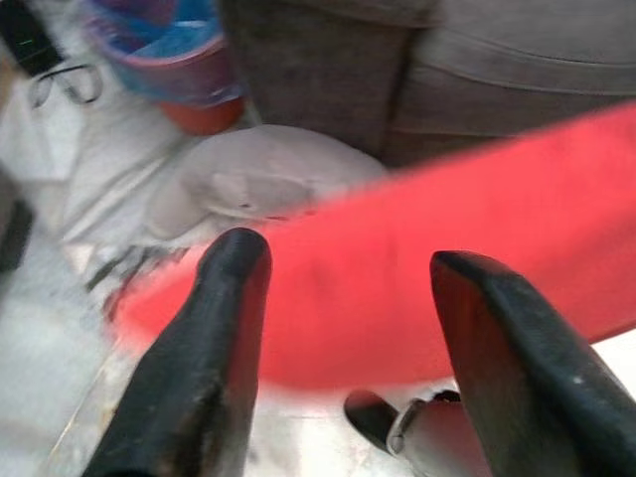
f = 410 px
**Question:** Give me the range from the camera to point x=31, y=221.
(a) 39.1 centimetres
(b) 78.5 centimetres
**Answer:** (b) 78.5 centimetres

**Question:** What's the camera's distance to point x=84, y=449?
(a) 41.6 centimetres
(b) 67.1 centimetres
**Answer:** (b) 67.1 centimetres

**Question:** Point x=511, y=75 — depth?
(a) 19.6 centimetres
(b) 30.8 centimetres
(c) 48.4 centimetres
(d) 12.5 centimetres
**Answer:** (c) 48.4 centimetres

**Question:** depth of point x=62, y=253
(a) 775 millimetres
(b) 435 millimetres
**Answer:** (a) 775 millimetres

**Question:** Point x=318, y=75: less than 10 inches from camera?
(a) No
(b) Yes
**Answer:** (a) No

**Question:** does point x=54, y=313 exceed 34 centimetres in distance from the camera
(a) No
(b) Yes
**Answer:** (b) Yes

